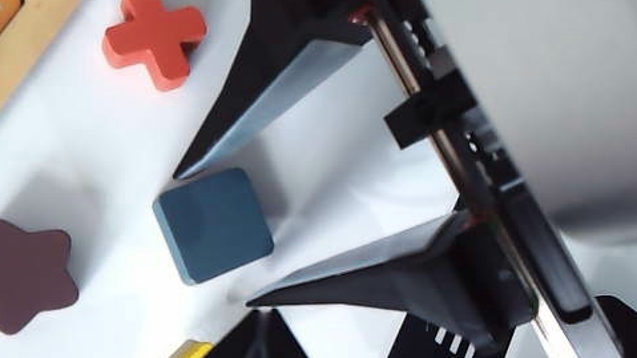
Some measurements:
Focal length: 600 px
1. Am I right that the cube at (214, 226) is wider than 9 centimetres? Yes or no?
no
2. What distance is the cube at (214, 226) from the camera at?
0.221 metres
